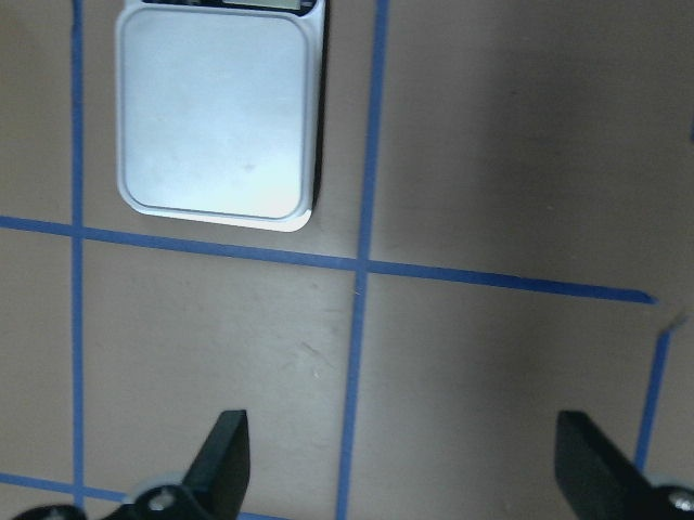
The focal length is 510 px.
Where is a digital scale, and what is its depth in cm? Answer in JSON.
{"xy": [220, 76], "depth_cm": 37.6}
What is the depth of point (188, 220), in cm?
41.5
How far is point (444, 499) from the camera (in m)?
0.45
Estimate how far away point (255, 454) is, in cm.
44.9
